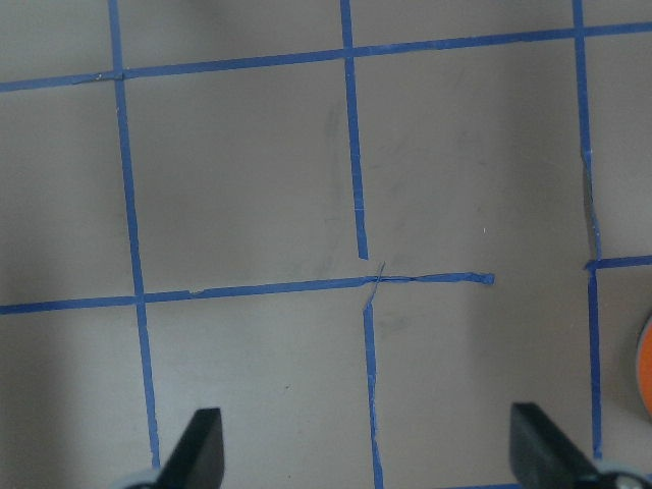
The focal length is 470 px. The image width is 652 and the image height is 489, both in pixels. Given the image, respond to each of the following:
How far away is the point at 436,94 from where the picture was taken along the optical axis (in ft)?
1.60

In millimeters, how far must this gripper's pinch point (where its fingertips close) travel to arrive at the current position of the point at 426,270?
353

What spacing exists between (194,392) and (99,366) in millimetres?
108

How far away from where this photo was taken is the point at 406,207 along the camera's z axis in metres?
0.50

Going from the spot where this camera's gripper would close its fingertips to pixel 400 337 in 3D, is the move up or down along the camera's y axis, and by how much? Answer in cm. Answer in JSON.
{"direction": "down", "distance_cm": 4.0}

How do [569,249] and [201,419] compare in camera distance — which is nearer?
[201,419]

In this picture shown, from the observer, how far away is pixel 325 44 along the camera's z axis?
19.24 inches

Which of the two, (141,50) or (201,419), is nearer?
(201,419)

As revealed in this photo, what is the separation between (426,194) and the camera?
0.49 meters

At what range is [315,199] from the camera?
1.636 feet

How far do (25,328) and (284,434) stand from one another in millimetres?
306

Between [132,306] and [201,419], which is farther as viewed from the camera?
[132,306]

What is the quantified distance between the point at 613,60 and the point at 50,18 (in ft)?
1.93

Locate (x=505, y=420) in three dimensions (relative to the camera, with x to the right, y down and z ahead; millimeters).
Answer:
(192, 187, 507)

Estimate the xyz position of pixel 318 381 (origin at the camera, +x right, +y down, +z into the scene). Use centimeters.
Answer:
(-1.0, 14.6, 51.0)

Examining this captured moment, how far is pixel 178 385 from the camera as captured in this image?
0.52 metres

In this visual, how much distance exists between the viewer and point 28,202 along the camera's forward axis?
507 millimetres

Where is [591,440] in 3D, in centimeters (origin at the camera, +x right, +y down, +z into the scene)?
(28.4, 20.9, 50.6)

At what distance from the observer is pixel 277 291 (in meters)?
0.51

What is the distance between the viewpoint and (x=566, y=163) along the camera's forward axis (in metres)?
0.49

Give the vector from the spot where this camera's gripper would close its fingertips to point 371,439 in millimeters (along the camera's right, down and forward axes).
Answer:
(35, 152, 352)

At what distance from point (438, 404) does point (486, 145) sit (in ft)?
0.92

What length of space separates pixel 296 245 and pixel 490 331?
225 mm

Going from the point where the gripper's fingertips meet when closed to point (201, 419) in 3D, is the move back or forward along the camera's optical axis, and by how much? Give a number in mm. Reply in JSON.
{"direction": "back", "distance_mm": 22}

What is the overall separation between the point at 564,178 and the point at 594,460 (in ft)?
1.00
